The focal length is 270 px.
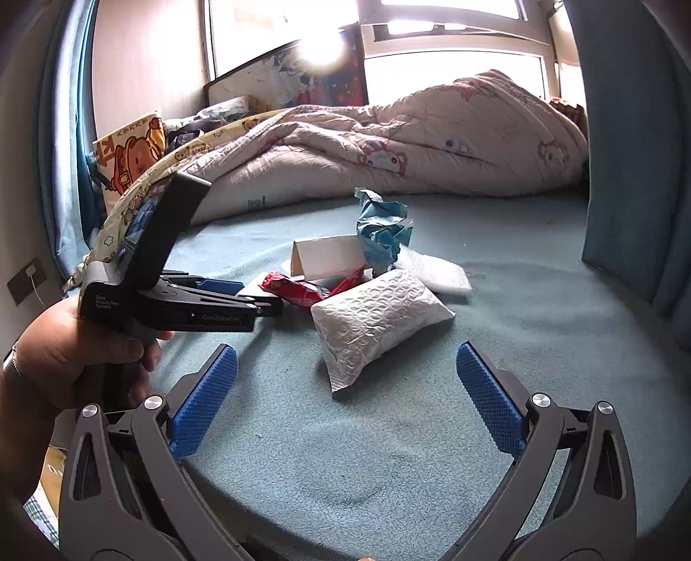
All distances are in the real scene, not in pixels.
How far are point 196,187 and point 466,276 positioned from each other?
0.815 ft

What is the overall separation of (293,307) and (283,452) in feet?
0.475

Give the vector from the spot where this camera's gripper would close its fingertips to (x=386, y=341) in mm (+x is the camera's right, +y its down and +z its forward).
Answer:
(24, 9, 41)

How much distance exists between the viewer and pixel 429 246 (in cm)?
32.0

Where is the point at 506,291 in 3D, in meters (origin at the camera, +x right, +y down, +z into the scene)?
(0.151, 0.018, 0.220)

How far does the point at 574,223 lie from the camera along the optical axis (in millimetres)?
319

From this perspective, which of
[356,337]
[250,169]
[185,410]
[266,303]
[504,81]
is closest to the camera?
[185,410]

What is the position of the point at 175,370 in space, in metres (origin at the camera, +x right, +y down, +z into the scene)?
(-0.154, 0.087, 0.192)

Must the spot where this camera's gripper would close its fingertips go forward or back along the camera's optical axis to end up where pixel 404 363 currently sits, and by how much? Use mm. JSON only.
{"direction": "forward", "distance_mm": 47}

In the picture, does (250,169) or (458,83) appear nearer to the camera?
(458,83)

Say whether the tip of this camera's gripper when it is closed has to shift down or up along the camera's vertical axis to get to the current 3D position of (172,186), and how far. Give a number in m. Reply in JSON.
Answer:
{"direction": "up", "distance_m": 0.090}

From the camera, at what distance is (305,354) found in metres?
0.197

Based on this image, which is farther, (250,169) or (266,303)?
(250,169)

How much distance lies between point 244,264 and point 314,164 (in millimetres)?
277

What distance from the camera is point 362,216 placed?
23.5 centimetres

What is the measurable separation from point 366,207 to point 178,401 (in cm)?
21.4

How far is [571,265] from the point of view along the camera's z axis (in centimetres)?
23.1

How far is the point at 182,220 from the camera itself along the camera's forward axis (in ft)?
0.471

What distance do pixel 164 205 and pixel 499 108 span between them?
1.632 ft

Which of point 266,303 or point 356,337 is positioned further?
point 266,303

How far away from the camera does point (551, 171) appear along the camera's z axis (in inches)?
14.51

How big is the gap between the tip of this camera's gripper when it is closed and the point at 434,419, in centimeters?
7.1

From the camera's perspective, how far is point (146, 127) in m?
0.548

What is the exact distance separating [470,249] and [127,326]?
34.0 centimetres

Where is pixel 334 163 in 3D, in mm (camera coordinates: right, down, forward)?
(-26, -224, 515)

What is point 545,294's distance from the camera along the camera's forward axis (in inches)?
7.99

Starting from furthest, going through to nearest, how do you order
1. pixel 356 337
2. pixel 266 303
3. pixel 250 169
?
pixel 250 169
pixel 266 303
pixel 356 337
